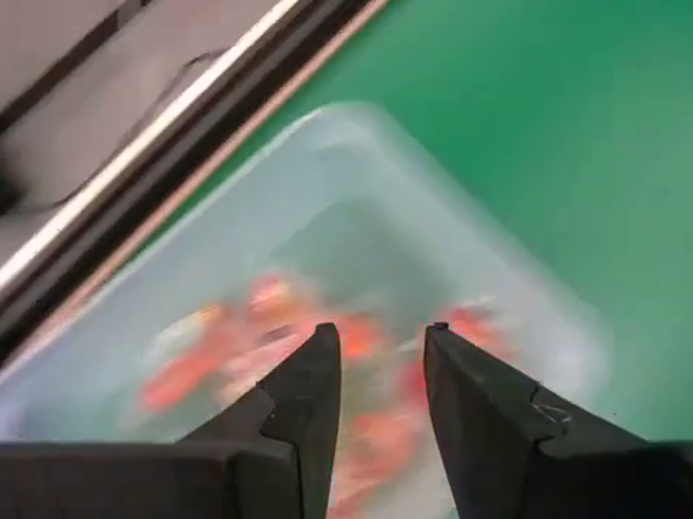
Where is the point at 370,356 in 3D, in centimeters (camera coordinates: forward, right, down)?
(20.8, 1.0, 4.3)

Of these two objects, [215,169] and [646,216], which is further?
[215,169]

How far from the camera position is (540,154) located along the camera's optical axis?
0.224 meters

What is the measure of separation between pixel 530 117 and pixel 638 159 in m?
0.052

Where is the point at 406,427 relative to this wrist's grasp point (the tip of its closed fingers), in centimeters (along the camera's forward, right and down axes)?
(9.0, 1.7, 5.2)

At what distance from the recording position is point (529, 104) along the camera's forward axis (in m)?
0.230

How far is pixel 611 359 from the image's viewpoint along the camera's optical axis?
198 millimetres

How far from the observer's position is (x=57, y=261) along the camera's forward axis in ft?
0.740

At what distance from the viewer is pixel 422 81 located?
0.789 ft

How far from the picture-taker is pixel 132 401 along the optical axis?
21.2 centimetres

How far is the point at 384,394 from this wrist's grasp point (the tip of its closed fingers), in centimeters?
10.2

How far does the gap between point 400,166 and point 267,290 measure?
0.291 ft

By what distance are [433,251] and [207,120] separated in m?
0.131

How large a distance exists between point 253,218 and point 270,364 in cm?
6.8

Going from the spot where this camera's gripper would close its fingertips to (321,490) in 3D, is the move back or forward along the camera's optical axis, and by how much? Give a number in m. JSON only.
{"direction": "back", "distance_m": 0.032}

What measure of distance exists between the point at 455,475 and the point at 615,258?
0.535ft

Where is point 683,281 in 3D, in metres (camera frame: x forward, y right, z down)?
(0.202, 0.146, 0.010)

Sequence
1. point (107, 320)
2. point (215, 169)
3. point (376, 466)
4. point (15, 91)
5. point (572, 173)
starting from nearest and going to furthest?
point (107, 320) < point (376, 466) < point (572, 173) < point (215, 169) < point (15, 91)

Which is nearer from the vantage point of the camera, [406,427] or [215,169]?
[406,427]

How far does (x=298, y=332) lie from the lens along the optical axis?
0.705 feet

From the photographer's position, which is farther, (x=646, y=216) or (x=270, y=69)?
(x=270, y=69)

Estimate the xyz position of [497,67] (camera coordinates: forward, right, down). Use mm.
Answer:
(237, 76, -98)

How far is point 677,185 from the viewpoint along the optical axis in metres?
0.212

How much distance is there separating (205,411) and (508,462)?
0.174 metres

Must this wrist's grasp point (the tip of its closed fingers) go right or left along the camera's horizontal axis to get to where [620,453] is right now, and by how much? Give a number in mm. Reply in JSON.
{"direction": "right", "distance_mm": 16}

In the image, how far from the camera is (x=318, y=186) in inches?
8.32

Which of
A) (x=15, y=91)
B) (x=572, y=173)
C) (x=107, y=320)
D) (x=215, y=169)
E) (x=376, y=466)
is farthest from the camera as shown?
(x=15, y=91)
